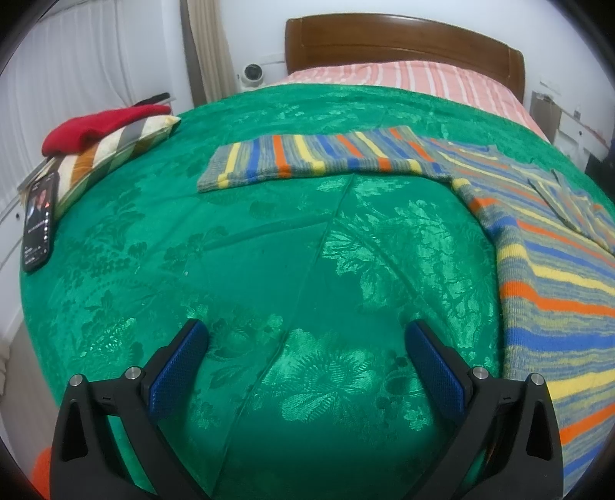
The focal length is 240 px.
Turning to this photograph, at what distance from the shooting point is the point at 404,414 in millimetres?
67

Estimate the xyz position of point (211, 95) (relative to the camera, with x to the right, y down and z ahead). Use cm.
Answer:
(-82.5, -140.9, 166.1)

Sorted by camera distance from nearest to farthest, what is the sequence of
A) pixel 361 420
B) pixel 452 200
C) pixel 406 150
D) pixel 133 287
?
pixel 361 420
pixel 133 287
pixel 452 200
pixel 406 150

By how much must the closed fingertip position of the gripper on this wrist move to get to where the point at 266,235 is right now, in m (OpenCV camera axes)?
(-0.022, -0.046, 0.009)

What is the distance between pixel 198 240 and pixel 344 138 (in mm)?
207

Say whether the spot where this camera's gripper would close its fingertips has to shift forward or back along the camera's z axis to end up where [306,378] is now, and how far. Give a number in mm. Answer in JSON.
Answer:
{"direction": "back", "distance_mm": 49}

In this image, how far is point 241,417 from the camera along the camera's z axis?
7.1 cm

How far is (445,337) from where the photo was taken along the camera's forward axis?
8.6 cm

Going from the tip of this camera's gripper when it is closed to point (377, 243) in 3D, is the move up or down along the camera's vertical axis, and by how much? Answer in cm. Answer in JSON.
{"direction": "up", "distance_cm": 4.1}

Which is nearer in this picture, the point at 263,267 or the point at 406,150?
the point at 263,267

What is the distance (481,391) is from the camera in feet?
0.16

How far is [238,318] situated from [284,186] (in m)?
0.11

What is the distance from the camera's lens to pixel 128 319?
101 mm

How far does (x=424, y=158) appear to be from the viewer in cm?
20.9

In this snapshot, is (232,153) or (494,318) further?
(232,153)

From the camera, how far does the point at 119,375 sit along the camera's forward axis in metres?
0.08

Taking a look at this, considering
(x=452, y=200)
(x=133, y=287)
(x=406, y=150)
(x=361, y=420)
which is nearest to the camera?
(x=361, y=420)

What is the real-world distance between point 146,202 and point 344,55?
1741 millimetres

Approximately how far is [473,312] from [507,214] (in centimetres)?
8.3

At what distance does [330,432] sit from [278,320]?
2.05 inches

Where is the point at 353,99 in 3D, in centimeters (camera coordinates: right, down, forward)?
(12.0, -38.2, 48.8)

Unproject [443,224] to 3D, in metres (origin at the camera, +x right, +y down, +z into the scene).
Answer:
(0.092, -0.020, 0.137)

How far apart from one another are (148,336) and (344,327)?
95 millimetres

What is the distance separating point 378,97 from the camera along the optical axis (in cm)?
52.2

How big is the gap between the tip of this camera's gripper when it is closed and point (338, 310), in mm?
34

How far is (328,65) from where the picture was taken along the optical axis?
1309 mm
